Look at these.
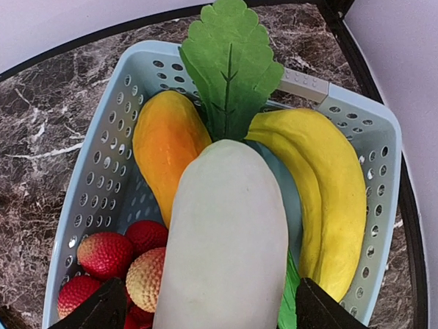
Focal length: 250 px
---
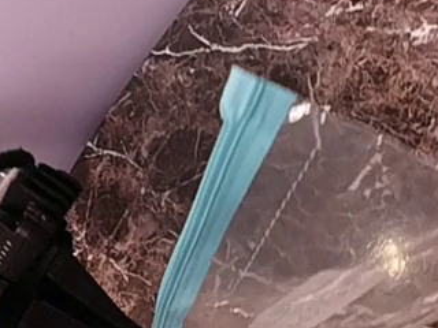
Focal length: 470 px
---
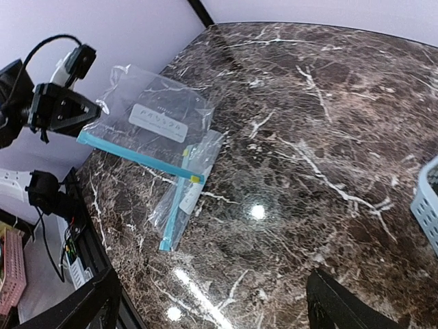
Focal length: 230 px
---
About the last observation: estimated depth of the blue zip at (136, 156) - 289 mm.
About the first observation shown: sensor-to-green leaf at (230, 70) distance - 147 mm.
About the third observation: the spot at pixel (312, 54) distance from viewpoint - 421 mm.
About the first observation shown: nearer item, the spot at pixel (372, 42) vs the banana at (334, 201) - The banana at (334, 201).
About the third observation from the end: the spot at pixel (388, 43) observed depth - 260 mm.
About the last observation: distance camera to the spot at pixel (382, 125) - 276 mm.
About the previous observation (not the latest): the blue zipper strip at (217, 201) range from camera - 138 mm.
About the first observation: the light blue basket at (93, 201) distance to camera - 163 mm.
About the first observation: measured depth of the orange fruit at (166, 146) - 172 mm.
